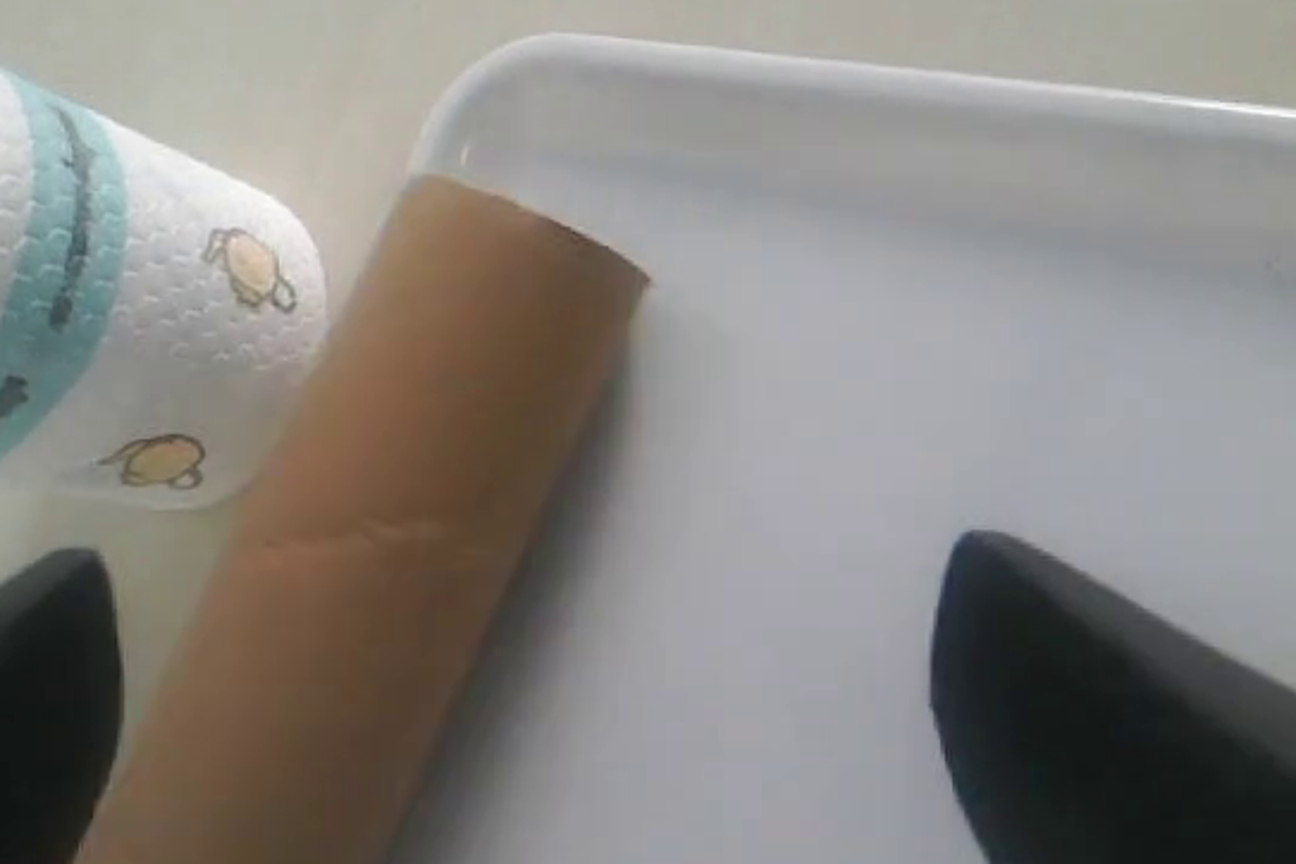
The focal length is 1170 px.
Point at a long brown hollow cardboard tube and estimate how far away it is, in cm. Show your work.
Pixel: (232, 853)
Endpoints: (220, 570), (460, 681)
Apparent size = sqrt((460 - 220)^2 + (681 - 570)^2) = 264 px
Real size: about 4.8 cm
Depth = focal length * real size / apparent size = 1170 * 4.8 / 264 = 21.3 cm
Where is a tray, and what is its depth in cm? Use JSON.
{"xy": [953, 304], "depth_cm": 19.7}
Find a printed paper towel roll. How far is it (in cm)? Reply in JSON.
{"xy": [20, 292], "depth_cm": 20.7}
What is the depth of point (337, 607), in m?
0.20
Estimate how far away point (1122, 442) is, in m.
0.18
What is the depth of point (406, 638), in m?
0.20
